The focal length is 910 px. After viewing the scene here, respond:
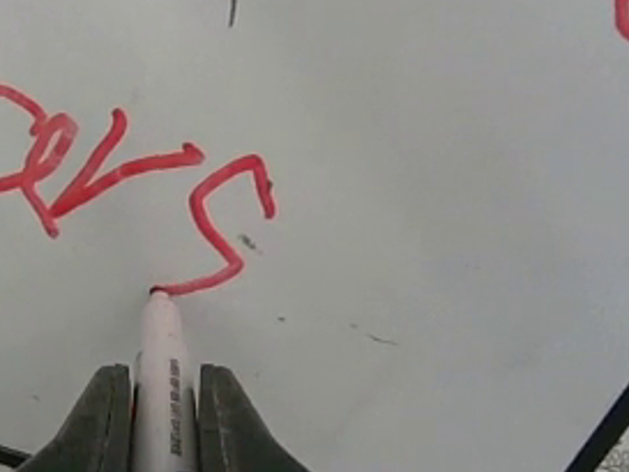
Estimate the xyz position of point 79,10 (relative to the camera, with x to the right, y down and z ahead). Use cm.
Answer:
(-4.6, -4.4, 17.5)

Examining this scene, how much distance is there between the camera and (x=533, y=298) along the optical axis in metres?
0.204

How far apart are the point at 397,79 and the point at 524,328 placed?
0.212 feet

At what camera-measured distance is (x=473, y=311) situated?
0.206 meters

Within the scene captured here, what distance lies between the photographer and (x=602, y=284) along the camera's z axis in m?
0.202

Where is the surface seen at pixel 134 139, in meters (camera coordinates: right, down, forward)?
(-0.038, -0.020, 0.187)

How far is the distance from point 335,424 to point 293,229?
5.5 cm

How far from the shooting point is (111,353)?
0.710 feet

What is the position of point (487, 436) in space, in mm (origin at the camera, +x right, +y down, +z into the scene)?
(41, 48, 224)

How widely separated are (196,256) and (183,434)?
0.082 metres

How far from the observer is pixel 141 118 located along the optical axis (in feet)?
0.608

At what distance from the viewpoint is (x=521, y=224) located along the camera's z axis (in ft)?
0.643

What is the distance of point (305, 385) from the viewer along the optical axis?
218 mm

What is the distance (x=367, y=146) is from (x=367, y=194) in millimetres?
11

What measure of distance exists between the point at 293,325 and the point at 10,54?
86 mm

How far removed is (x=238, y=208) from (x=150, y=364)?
0.183 feet

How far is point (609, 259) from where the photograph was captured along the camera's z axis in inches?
7.83

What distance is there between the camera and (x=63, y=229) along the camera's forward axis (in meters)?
0.199

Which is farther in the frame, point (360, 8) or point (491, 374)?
point (491, 374)
